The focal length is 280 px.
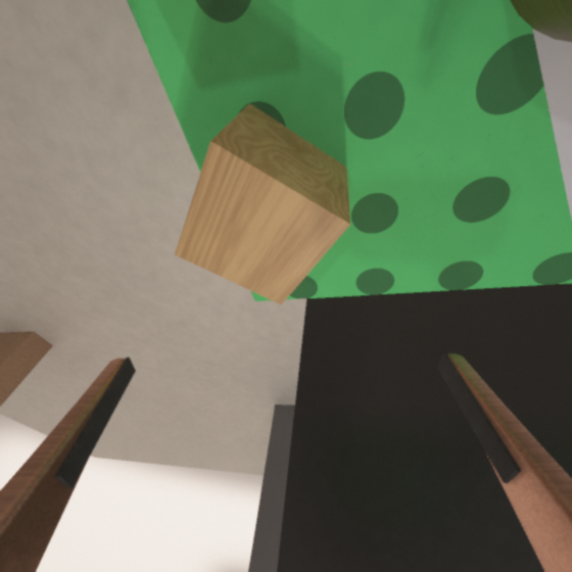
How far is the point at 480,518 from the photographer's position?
255 millimetres

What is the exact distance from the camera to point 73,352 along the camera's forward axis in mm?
1960

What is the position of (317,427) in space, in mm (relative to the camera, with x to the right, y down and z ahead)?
(39, 176, 343)

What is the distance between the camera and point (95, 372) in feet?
7.03

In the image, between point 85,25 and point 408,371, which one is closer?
point 408,371

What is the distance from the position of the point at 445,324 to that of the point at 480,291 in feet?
0.30

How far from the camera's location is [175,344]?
169.4 cm

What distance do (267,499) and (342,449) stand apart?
1.77 m

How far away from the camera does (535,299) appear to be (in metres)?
0.41

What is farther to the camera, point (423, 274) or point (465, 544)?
point (465, 544)

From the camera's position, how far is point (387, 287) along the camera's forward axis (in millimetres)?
192

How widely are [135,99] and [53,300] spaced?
1.30 meters

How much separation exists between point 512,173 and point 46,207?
4.764 feet

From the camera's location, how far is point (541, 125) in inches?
4.63

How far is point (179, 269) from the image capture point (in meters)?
1.23

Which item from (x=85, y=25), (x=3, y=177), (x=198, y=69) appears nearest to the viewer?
(x=198, y=69)

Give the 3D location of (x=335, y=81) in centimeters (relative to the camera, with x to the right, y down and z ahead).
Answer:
(2.1, -8.7, 11.7)
